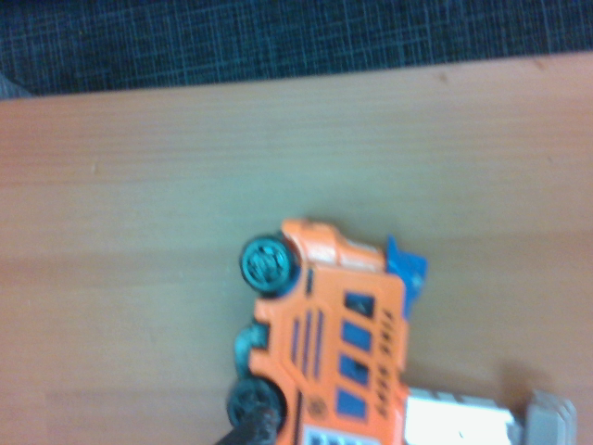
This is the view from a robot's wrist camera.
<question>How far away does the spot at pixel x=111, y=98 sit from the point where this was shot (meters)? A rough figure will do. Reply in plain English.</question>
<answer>The distance between the lens and the spot at pixel x=111, y=98 is 0.26 metres.</answer>
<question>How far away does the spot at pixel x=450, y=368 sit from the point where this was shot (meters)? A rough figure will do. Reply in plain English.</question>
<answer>The distance between the lens and the spot at pixel x=450, y=368 is 0.23 metres.</answer>
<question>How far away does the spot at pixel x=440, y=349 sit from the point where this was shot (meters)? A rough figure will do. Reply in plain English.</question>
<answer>The distance between the lens and the spot at pixel x=440, y=349 is 0.23 metres.</answer>
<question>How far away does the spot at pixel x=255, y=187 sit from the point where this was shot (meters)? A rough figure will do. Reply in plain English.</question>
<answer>The distance between the lens and the spot at pixel x=255, y=187 is 0.25 metres.</answer>
